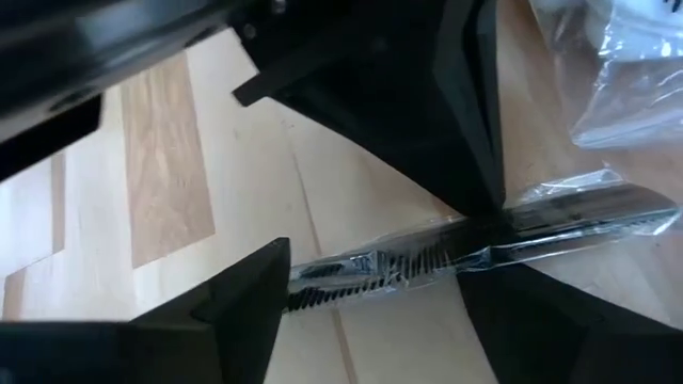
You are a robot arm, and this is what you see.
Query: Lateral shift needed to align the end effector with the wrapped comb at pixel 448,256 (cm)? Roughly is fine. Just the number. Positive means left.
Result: -2
